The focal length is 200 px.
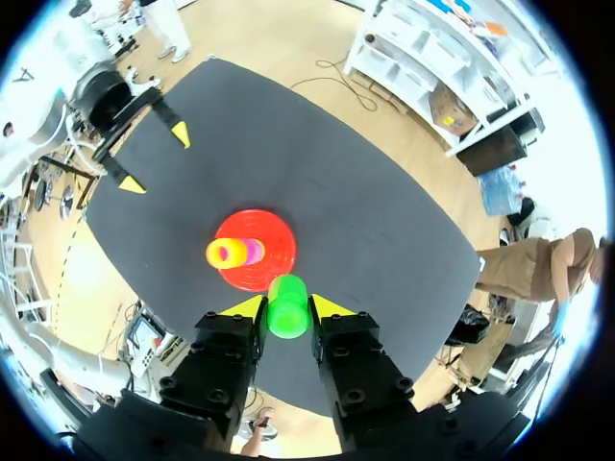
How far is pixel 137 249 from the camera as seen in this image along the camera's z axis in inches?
15.49

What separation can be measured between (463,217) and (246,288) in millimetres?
1765

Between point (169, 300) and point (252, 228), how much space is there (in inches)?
10.78

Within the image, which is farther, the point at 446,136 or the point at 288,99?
the point at 446,136

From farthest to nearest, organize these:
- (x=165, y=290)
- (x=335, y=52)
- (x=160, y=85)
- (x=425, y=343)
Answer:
(x=335, y=52) → (x=160, y=85) → (x=425, y=343) → (x=165, y=290)

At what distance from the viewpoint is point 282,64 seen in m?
1.30

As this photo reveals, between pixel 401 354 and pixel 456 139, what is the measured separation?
1648 mm

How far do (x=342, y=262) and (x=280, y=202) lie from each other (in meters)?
0.19

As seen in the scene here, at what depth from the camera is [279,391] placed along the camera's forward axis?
391 mm

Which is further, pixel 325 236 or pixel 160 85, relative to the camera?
pixel 160 85

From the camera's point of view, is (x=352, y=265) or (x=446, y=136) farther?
(x=446, y=136)

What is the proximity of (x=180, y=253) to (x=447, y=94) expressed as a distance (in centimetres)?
180.1

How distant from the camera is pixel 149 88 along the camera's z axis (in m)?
0.17

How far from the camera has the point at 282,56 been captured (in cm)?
130.7

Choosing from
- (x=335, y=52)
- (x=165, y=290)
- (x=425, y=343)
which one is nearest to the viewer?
(x=165, y=290)

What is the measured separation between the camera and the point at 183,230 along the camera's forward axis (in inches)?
16.13

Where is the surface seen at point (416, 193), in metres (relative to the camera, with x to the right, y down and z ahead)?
(0.321, -0.082, 0.467)

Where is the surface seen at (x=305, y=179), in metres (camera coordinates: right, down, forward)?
(0.021, -0.100, 0.444)

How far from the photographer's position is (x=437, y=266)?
0.46 metres

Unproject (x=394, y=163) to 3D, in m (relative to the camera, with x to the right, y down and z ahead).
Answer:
(0.257, -0.157, 0.468)

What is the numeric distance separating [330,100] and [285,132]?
3.668ft

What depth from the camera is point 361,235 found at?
44.3 centimetres

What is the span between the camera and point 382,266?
441 millimetres
